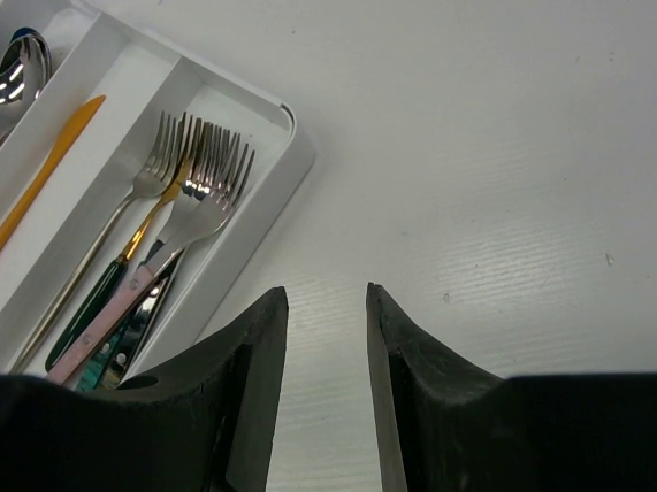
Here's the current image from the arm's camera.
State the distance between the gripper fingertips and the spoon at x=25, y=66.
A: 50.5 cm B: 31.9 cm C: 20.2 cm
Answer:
B
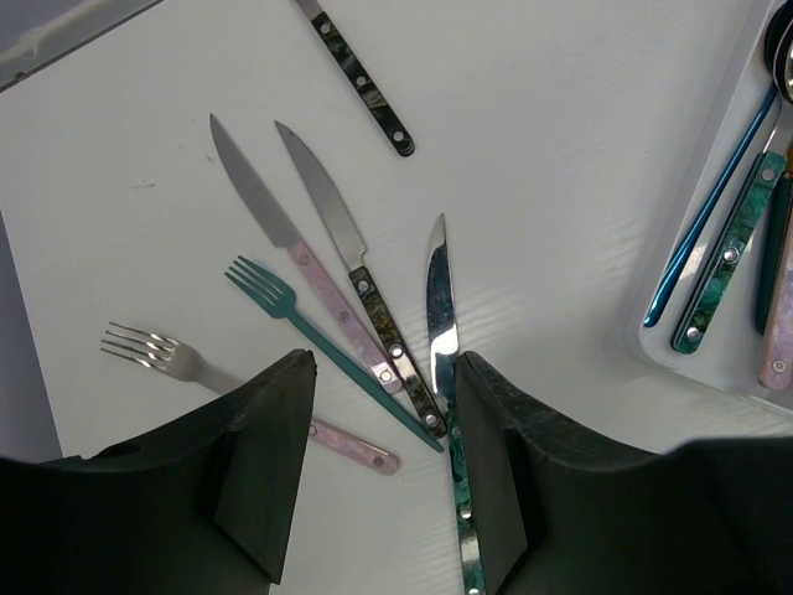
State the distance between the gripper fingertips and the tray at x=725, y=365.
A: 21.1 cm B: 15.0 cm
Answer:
A
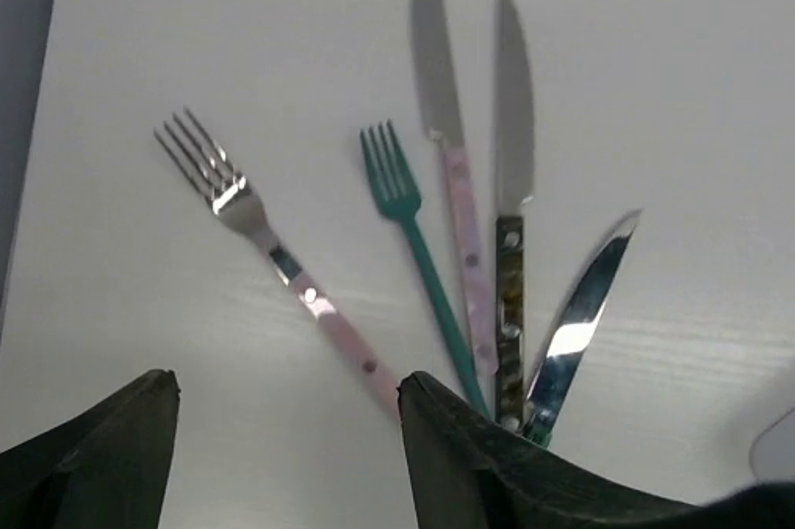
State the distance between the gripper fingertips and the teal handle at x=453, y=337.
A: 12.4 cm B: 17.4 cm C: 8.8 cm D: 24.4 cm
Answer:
B
